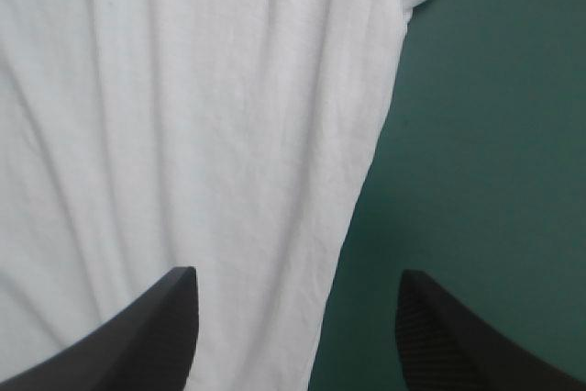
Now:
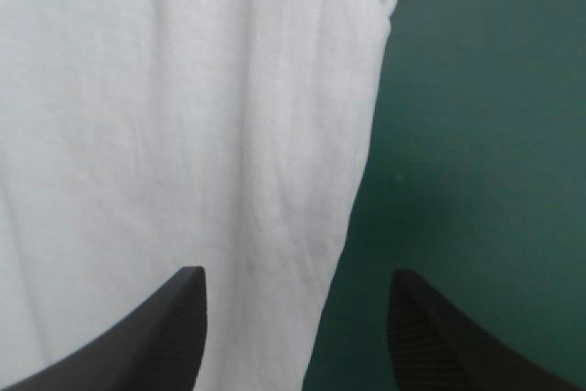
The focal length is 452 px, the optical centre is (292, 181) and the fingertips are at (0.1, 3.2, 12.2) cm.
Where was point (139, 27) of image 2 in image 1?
[257, 25]
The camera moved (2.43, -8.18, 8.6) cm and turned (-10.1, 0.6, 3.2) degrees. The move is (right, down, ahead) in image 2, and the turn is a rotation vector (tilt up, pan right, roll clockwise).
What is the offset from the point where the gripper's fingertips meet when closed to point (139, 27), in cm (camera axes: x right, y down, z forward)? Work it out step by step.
In image 1: (257, 25)
Lens distortion: small
Corrected for the turn = (257, 25) rotated by (10.1, -0.6, -3.2) degrees = (237, -69)
Parallax in x = 237 - 139 = 98 px
Pixels from centre = 237 - 292 = -55 px
Depth = (focal length * move right - pixels from centre * move ahead) / parallax = (452 * 2.43 - (-55) * 8.6) / 98 = (1098.36 - (-473)) / 98 = 1571.36 / 98 = 16.0 cm
Right of the camera = (x - centre x) * depth / focal length = (139 - 292) * 16.0 / 452 = -5.4 cm
Down from the camera = (y - centre y) * depth / focal length = (27 - 181) * 16.0 / 452 = -5.5 cm
From the fingertips = (right, down, depth) - fingertips = (-5.4, -5.5, 16.0) - (0.1, 3.2, 12.2) = (-5.5, -8.7, 3.8) cm
Between the fingers? no
